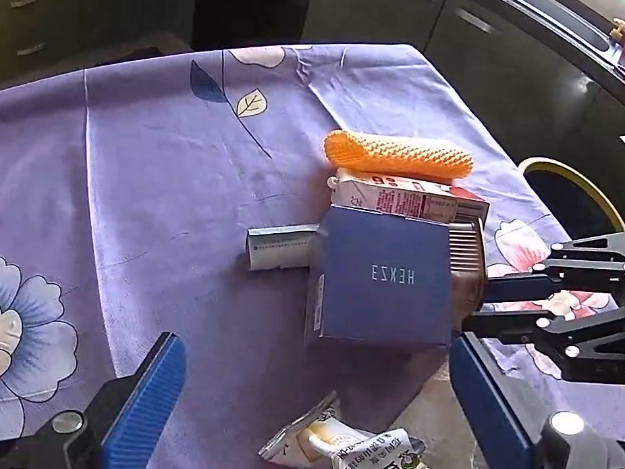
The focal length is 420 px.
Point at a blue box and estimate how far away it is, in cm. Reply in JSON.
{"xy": [378, 270], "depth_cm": 22.9}
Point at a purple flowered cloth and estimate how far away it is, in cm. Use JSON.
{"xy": [77, 215], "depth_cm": 27.6}
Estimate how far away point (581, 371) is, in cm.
16.6
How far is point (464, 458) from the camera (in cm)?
20.4
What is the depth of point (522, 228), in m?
0.378
